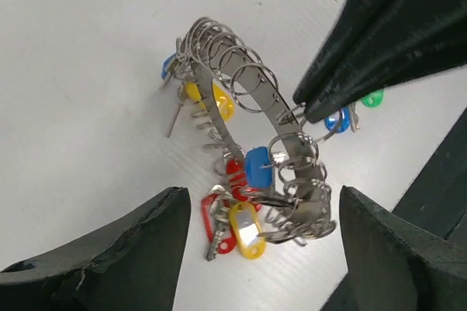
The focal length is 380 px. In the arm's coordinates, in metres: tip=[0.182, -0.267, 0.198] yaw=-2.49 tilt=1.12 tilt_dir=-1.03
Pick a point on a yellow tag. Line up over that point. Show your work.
Yellow tag: at (241, 214)
Spot straight below the gripper: (221, 215)
Offset right in the picture ≈ 0.016 m
Offset up in the picture ≈ 0.001 m
Picture right, in the arm's axes = (cos(yaw), sin(yaw)) = (cos(-2.49), sin(-2.49)) = (-0.795, -0.606)
Picture up, in the arm's axes = (-sin(yaw), cos(yaw)) = (0.606, -0.795)
Move = offset right × picture right + offset up × picture up = 0.016 × (-0.795, -0.606) + 0.001 × (0.606, -0.795) = (-0.012, -0.010) m
Target = tip + move = (0.182, -0.267) + (-0.012, -0.010) = (0.170, -0.277) m
Distance to move = √((-0.012)² + (-0.010)²) = 0.016 m
Lined up before the move (within 0.02 m)? 0.016 < 0.02, so yes
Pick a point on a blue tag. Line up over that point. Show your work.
Blue tag: at (165, 66)
Spot straight below the gripper: (221, 215)
Offset right in the picture ≈ -0.051 m
Offset up in the picture ≈ 0.117 m
Picture right, in the arm's axes = (cos(yaw), sin(yaw)) = (cos(-2.49), sin(-2.49)) = (-0.795, -0.606)
Picture up, in the arm's axes = (-sin(yaw), cos(yaw)) = (0.606, -0.795)
Move = offset right × picture right + offset up × picture up = -0.051 × (-0.795, -0.606) + 0.117 × (0.606, -0.795) = (0.111, -0.062) m
Target = tip + move = (0.182, -0.267) + (0.111, -0.062) = (0.293, -0.329) m
Distance to move = √(0.111² + (-0.062)²) = 0.127 m
Lined up before the move (within 0.02 m)? 0.127 ≥ 0.02, so no
